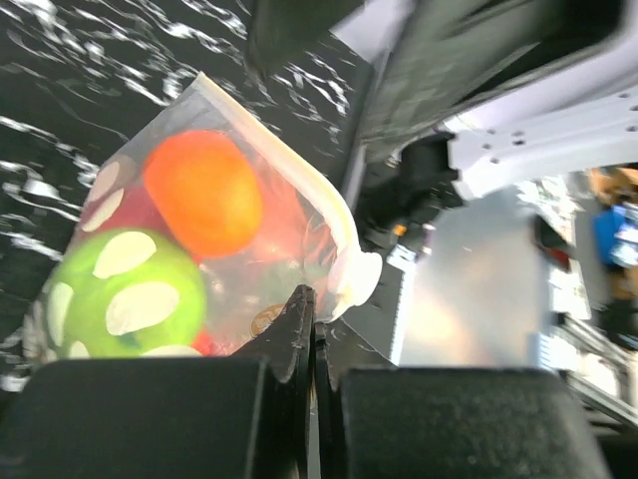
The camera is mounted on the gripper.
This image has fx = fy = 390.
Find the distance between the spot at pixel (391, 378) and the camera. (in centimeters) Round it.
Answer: about 3 centimeters
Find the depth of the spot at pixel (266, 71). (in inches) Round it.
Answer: about 7 inches
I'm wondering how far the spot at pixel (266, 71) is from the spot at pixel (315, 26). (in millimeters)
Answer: about 30 millimeters
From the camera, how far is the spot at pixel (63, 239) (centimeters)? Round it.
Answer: about 33 centimeters
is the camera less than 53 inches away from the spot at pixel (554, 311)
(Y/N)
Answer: Y
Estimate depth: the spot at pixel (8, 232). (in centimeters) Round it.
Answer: about 31 centimeters
